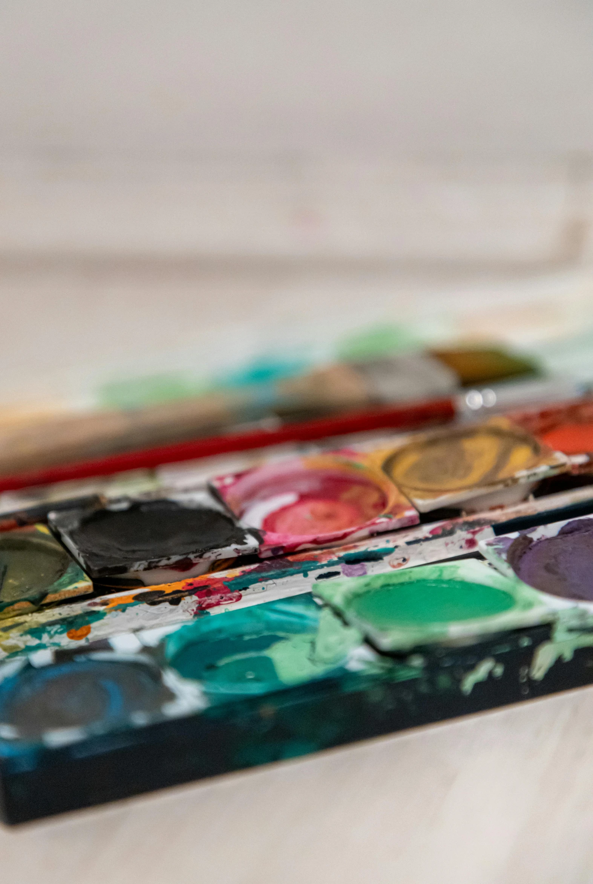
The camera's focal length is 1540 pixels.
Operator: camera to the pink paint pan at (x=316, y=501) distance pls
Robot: 25.0 centimeters
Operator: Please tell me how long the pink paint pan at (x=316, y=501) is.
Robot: 3.1 centimeters
